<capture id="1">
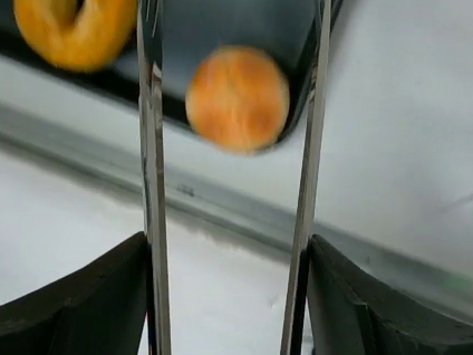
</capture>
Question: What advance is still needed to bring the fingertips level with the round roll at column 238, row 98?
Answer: about 5.1 inches

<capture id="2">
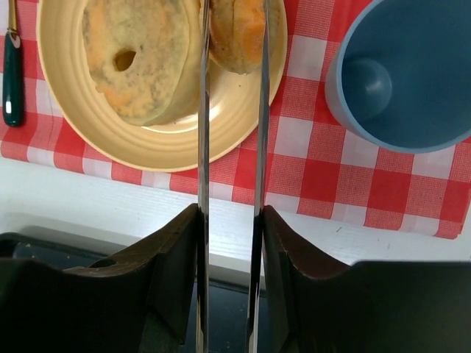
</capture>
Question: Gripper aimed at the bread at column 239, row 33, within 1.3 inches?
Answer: no

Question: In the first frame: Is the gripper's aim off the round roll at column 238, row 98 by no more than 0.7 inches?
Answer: no

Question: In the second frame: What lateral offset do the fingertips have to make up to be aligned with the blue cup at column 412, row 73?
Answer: right by 4.9 inches

